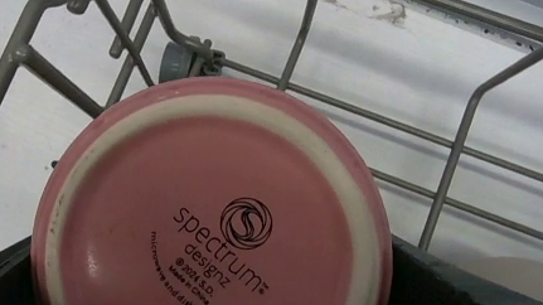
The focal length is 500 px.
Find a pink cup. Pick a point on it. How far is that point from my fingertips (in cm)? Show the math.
Where the fingertips would meet: at (210, 227), depth ≈ 14.9 cm
Pink cup: at (212, 238), depth ≈ 11.0 cm
Forward = object depth − fingertip depth = 11.0 − 14.9 = -3.9 cm
Right of the fingertips ≈ 0.1 cm
Down from the fingertips ≈ -0.2 cm
Distance = √(forward² + right² + down²) = √((-3.9)² + 0.1² + (-0.2)²) = 3.9 cm
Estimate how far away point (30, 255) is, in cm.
11.9
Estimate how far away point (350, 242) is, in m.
0.108
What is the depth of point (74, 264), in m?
0.111
